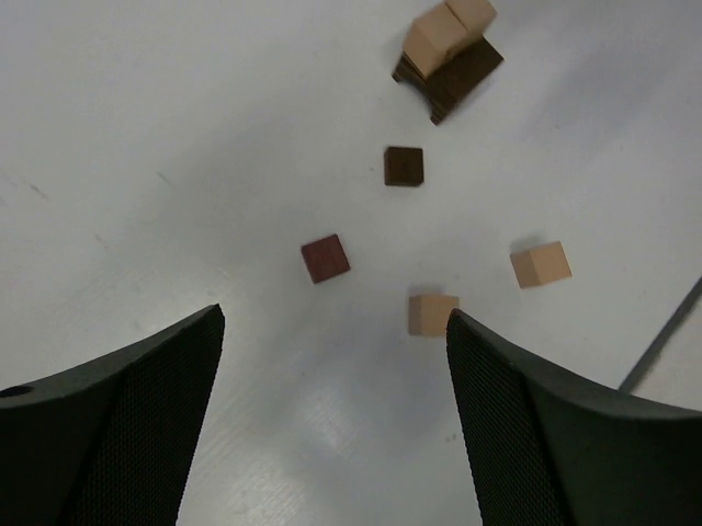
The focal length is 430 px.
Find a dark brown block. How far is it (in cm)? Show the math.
Position in the image: (325, 258)
Opposite edges: (306, 266), (344, 251)
Size in pixels = sqrt((344 - 306)^2 + (266 - 251)^2) = 41 px
True size: about 3.0 cm
Distance = focal length * true size / size in pixels = 430 * 3.0 / 41 = 31.5 cm
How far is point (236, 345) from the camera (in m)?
0.314
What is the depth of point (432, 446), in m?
0.328
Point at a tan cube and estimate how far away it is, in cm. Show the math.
Position in the image: (542, 265)
Opposite edges: (516, 272), (565, 258)
Size in pixels = sqrt((565 - 516)^2 + (272 - 258)^2) = 51 px
True size: about 3.9 cm
Distance = focal length * true size / size in pixels = 430 * 3.9 / 51 = 32.9 cm
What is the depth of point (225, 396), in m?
0.307
